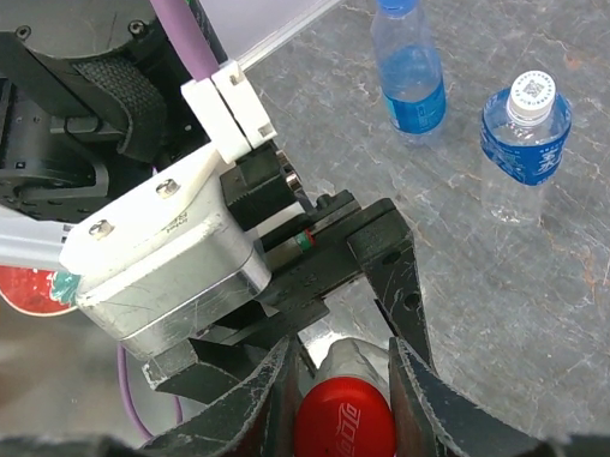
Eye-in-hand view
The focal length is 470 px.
Q: Tell me the gap between the fingertips and the white cap at (534,90). Use inches.
A: 10.4 inches
Q: The red cap at (345,437) — depth in inches?
A: 4.7 inches
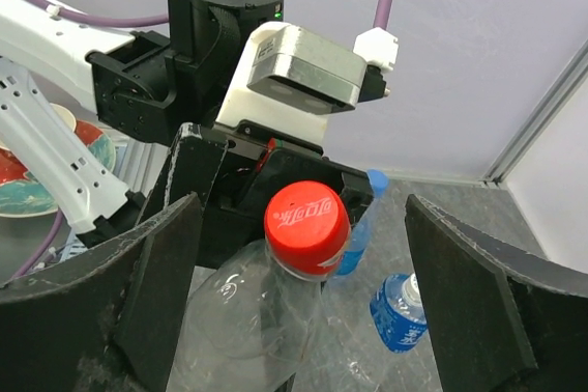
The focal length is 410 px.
Q: Tell me the gap between the fingertips and the red cap. Use inches.
A: 0.4 inches
Q: The blue-capped bottle at (359,239) — depth in inches?
A: 21.6 inches
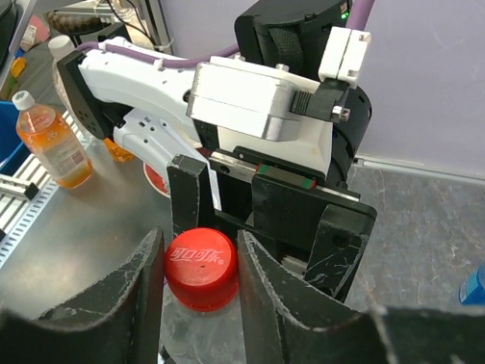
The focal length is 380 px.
Q: Tell me the gap between the fingertips and the red cap. Use inches.
A: 0.5 inches
